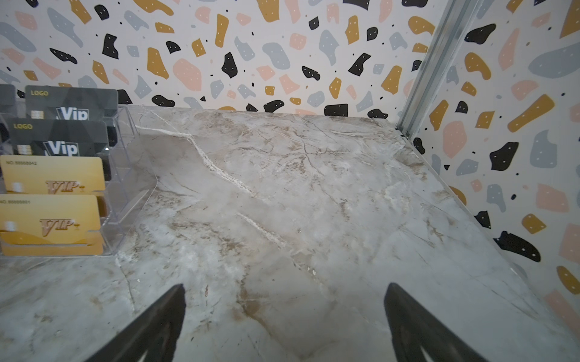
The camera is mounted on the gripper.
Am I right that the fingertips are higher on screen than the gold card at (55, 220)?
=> no
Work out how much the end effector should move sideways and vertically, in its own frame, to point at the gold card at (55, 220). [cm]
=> left: 20.6, down: 2.3
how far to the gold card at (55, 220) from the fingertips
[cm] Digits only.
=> 22.2
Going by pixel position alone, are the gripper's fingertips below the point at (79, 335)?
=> no
